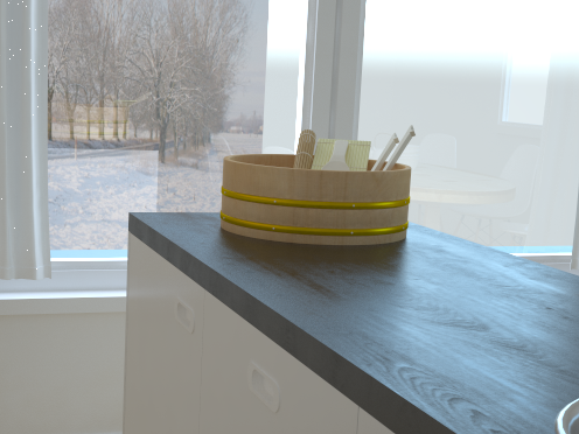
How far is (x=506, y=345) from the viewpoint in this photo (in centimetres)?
123

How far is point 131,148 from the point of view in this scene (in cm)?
332

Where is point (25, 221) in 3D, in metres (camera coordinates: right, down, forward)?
(-0.79, 0.01, 3.05)

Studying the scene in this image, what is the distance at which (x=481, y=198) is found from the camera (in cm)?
380

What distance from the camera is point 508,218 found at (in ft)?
12.6

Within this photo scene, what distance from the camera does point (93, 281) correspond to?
10.8ft

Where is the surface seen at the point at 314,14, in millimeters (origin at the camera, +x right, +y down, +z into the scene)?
(82, -672, 3459)

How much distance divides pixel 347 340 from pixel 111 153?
2207mm

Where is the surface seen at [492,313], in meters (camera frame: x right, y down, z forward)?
(0.27, 0.13, 1.41)

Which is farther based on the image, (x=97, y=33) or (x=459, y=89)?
(x=459, y=89)

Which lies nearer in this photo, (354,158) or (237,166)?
(237,166)

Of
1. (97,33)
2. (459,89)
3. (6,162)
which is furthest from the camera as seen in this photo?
(459,89)

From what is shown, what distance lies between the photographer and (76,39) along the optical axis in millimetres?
3211

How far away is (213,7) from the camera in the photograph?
3.35 m

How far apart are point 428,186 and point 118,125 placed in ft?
3.75

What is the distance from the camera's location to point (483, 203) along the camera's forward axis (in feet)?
12.5

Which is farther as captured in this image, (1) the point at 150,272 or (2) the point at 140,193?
(2) the point at 140,193

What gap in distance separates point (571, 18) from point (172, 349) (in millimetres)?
2515

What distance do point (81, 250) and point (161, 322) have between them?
1.45 metres

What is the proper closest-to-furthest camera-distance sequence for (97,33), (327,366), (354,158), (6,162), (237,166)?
1. (327,366)
2. (237,166)
3. (354,158)
4. (6,162)
5. (97,33)

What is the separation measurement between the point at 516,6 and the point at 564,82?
35 centimetres

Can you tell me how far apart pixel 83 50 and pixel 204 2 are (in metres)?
0.42

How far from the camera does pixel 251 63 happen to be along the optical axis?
3423 millimetres
